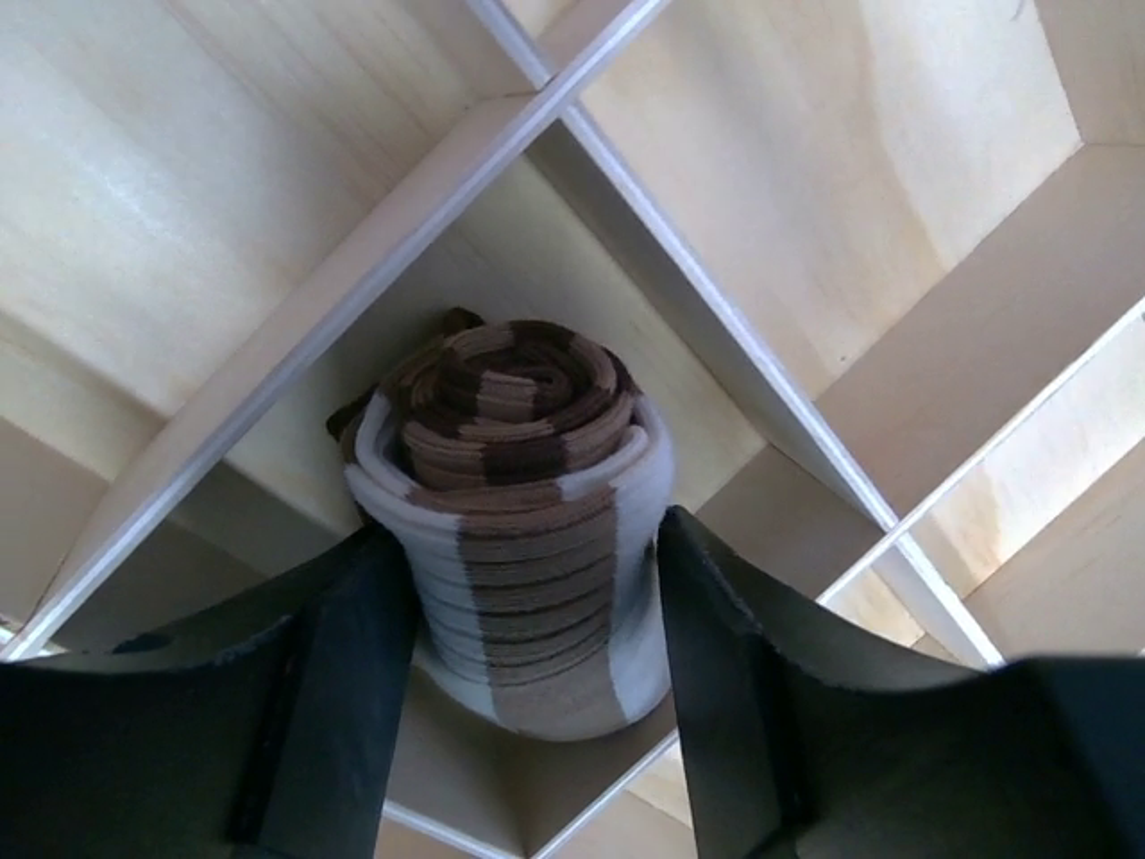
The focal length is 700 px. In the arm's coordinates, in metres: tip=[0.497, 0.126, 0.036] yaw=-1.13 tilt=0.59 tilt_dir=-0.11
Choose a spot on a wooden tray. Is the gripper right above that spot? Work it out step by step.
Wooden tray: at (589, 160)
Spot straight below the gripper: (542, 517)
Offset right in the image ≈ -0.001 m
Offset up in the image ≈ 0.071 m
Image right, in the arm's axes = (cos(yaw), sin(yaw)) = (cos(-1.13), sin(-1.13)) = (0.427, -0.904)
Image up, in the arm's axes = (-sin(yaw), cos(yaw)) = (0.904, 0.427)
Move = offset right × image right + offset up × image up = -0.001 × (0.427, -0.904) + 0.071 × (0.904, 0.427) = (0.064, 0.031) m
Target = tip + move = (0.497, 0.126) + (0.064, 0.031) = (0.561, 0.157) m
Distance to move = √(0.064² + 0.031²) = 0.071 m
Lined up (within 0.02 m)? 0.071 ≥ 0.02, so no
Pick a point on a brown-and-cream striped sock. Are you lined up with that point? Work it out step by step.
Brown-and-cream striped sock: at (517, 518)
Spot straight below the gripper: (542, 517)
Offset right in the image ≈ -0.014 m
Offset up in the image ≈ 0.020 m
Image right, in the arm's axes = (cos(yaw), sin(yaw)) = (cos(-1.13), sin(-1.13)) = (0.427, -0.904)
Image up, in the arm's axes = (-sin(yaw), cos(yaw)) = (0.904, 0.427)
Move = offset right × image right + offset up × image up = -0.014 × (0.427, -0.904) + 0.020 × (0.904, 0.427) = (0.012, 0.021) m
Target = tip + move = (0.497, 0.126) + (0.012, 0.021) = (0.509, 0.147) m
Distance to move = √(0.012² + 0.021²) = 0.024 m
Lined up (within 0.02 m)? 0.024 ≥ 0.02, so no
